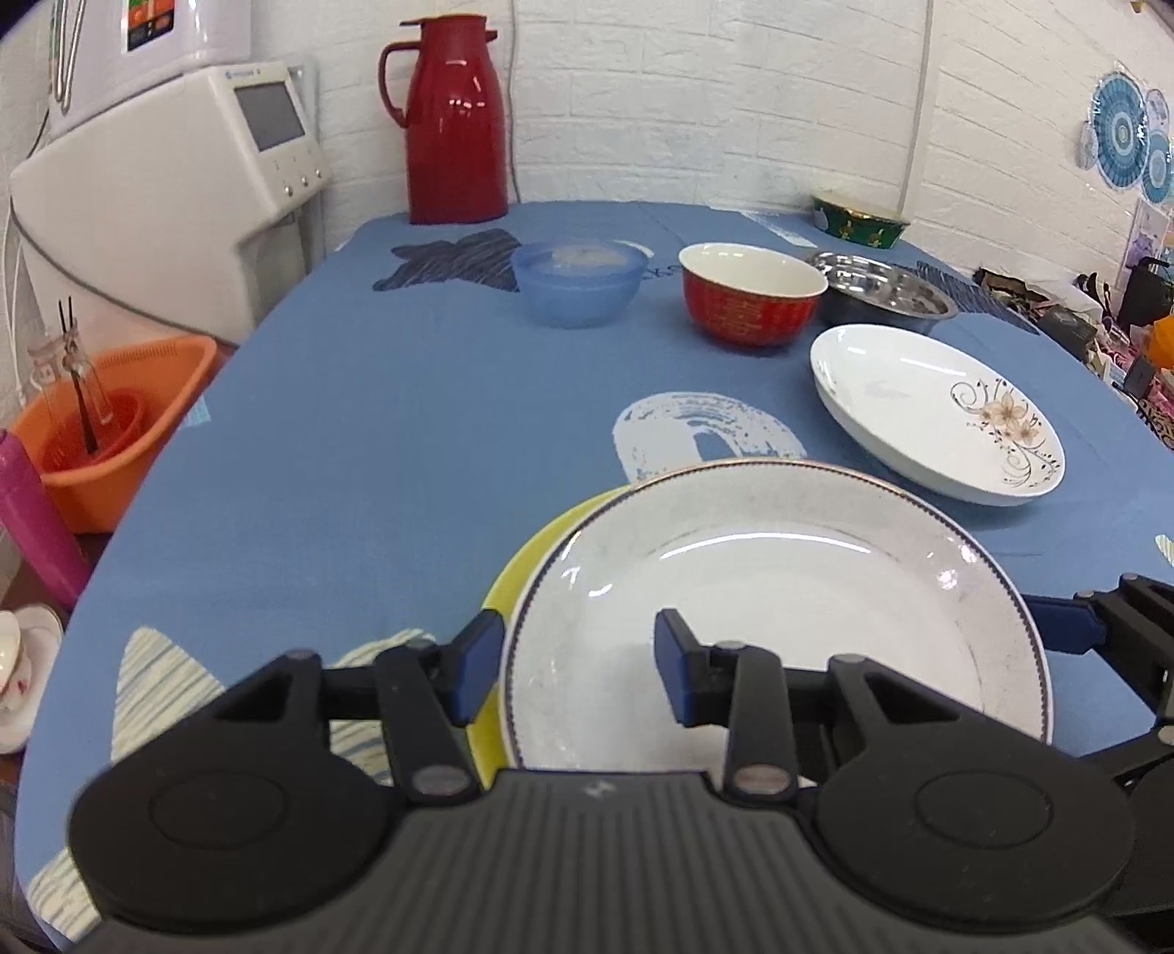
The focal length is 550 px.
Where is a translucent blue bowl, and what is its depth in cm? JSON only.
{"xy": [577, 282], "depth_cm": 34.8}
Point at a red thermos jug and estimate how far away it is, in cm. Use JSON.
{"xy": [454, 117], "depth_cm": 54.7}
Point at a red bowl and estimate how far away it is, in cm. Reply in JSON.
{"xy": [743, 293], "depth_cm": 32.0}
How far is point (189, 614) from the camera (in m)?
0.179
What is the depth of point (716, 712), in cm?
10.2
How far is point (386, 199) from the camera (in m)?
0.684
